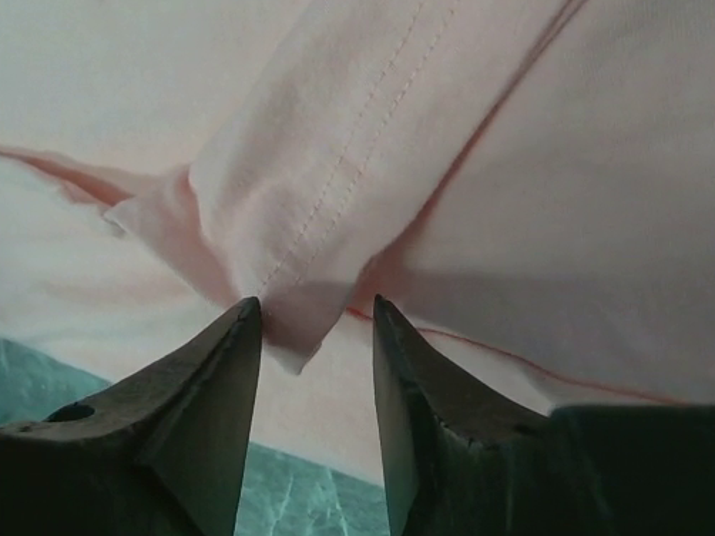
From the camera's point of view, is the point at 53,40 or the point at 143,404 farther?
the point at 53,40

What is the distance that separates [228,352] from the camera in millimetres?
108

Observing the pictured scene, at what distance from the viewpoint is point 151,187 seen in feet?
0.677

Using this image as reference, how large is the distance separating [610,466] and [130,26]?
0.641 feet

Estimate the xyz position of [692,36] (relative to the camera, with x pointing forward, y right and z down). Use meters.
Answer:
(0.104, 0.063, -0.043)

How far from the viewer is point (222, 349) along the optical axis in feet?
0.350

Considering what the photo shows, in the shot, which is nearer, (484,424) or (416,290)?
(484,424)

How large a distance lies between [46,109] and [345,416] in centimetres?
17.5

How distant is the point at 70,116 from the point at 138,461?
19.8cm

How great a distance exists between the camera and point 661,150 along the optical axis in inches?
4.51

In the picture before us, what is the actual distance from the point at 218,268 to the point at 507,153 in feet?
0.315

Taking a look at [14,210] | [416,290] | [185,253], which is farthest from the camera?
[14,210]

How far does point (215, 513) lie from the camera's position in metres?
0.100

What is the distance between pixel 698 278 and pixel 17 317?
333mm

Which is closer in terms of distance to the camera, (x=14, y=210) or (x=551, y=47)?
(x=551, y=47)

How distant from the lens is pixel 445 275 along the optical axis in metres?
0.153

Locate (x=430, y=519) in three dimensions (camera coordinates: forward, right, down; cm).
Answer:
(6.5, 0.8, 2.8)

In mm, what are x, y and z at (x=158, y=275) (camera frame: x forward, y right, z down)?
(227, -82, 3)

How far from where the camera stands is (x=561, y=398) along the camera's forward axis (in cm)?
15.0

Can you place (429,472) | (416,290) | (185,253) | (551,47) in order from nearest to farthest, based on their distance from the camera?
1. (429,472)
2. (551,47)
3. (416,290)
4. (185,253)

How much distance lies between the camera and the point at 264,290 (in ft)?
0.520

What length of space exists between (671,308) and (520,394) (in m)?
0.047

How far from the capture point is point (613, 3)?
0.107 meters
